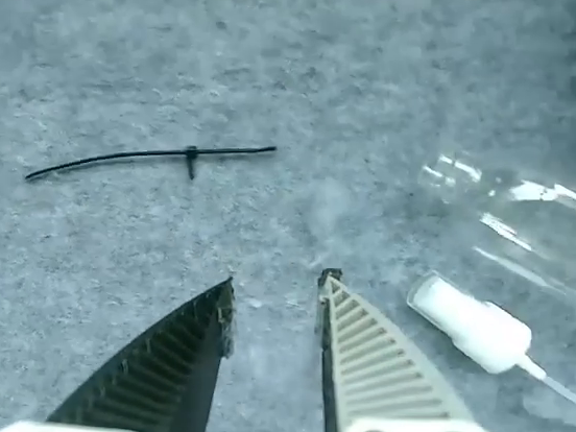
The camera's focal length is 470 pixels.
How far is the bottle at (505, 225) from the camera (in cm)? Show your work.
Real size: about 3.6 cm
Edge pixels: (489, 258), (534, 172)
Size in pixels = sqrt((534 - 489)^2 + (258 - 172)^2) = 97 px
Distance from the camera = focal length * real size / size in pixels = 470 * 3.6 / 97 = 17.4 cm
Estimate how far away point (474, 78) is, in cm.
17.2
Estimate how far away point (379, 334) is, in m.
0.107
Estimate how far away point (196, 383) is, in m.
0.105
